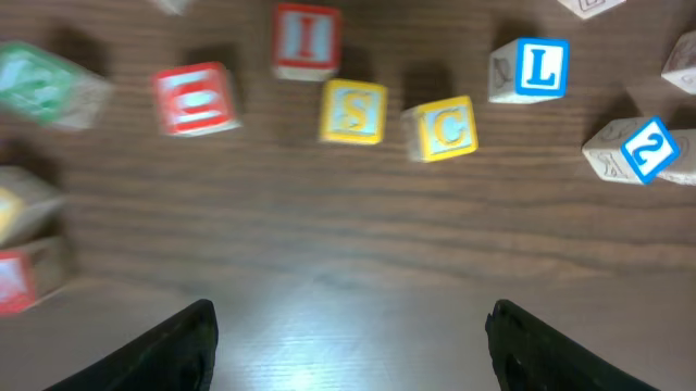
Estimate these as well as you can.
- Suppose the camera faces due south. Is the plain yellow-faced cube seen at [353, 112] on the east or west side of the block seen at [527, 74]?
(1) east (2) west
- (1) east
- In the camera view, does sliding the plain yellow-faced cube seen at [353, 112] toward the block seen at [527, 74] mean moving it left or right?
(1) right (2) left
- (1) right
